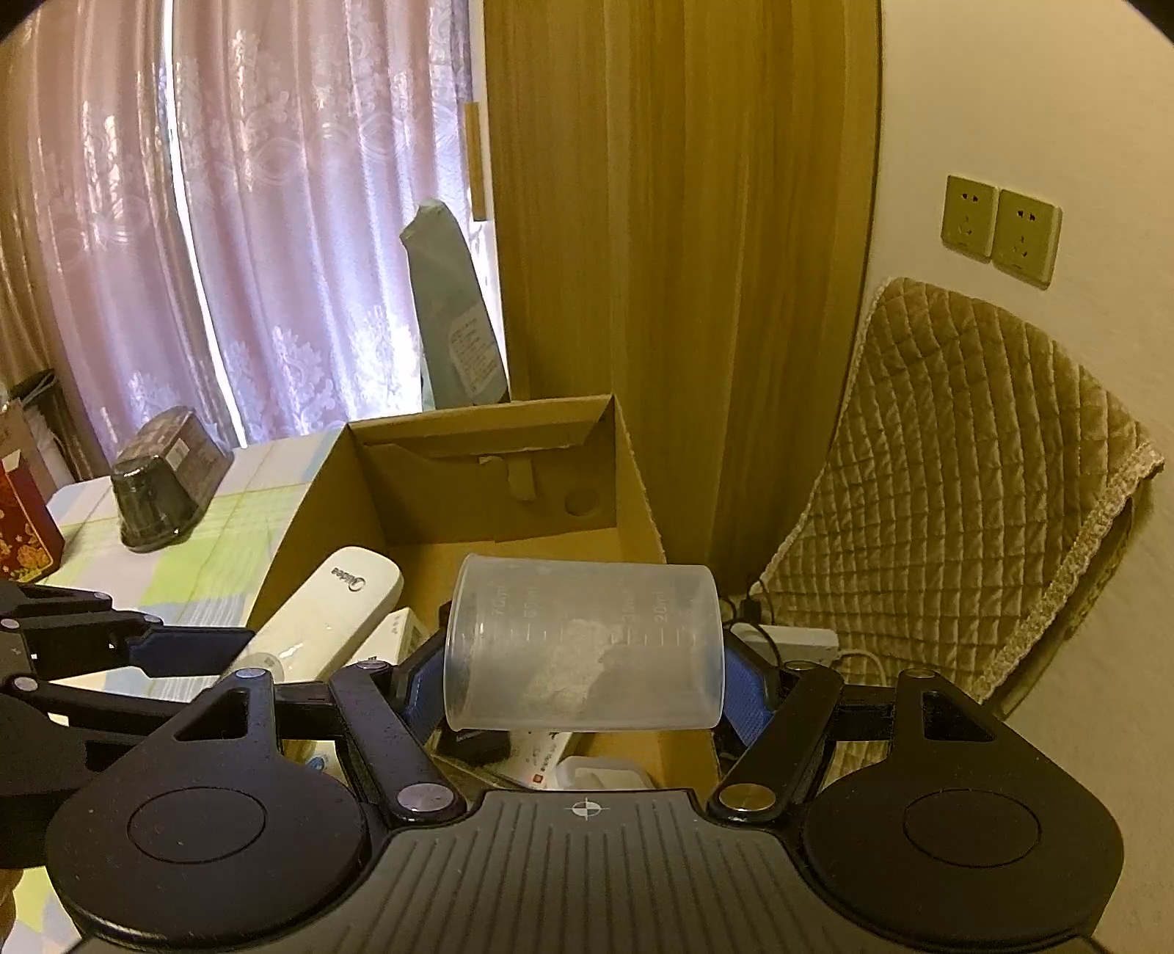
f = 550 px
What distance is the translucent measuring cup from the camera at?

12.0 centimeters

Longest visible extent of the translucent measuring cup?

6.3 centimeters

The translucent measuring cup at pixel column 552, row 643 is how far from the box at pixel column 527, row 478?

31.5 centimeters

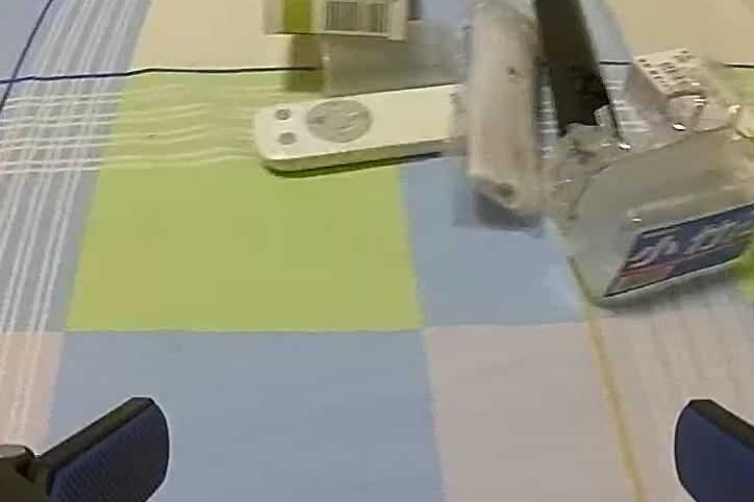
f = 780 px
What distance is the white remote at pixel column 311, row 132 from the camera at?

35.8 centimeters

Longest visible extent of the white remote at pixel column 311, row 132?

9.6 centimeters

